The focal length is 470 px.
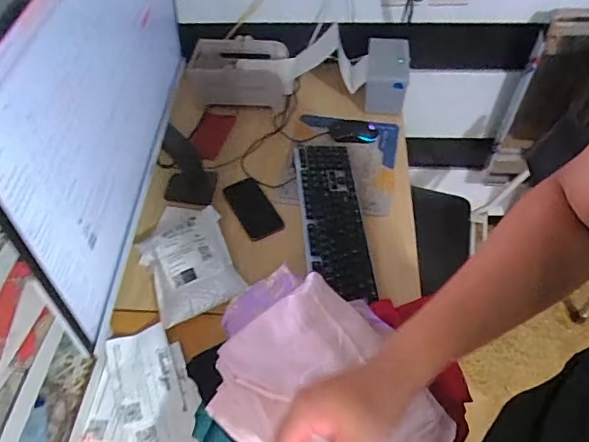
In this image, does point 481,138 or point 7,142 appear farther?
point 481,138

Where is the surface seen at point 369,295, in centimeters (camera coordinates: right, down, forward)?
(13.1, 12.9, 82.3)

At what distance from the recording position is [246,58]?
1.189 m

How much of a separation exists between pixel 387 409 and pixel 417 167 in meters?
1.262

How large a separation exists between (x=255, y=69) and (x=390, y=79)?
0.336m

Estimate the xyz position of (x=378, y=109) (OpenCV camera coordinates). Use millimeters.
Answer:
(230, -307, 1302)

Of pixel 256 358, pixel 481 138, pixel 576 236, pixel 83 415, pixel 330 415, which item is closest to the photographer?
pixel 330 415

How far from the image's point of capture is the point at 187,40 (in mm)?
1127

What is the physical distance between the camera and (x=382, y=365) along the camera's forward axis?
1.432ft

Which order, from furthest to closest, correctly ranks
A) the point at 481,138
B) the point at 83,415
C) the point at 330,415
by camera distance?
1. the point at 481,138
2. the point at 83,415
3. the point at 330,415

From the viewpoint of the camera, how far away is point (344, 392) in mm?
420

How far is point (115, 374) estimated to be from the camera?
0.750 metres

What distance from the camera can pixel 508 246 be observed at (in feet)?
1.602

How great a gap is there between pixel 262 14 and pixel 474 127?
0.746m

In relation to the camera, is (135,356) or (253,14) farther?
(253,14)

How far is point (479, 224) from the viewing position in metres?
1.363

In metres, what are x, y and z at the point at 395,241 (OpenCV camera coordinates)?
(0.200, 0.041, 0.937)

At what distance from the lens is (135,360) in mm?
763

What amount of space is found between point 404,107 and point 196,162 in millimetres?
656

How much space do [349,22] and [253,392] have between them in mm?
1052

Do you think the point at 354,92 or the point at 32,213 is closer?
the point at 32,213

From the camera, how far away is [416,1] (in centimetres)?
113.9

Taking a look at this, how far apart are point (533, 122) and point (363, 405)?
1.262m
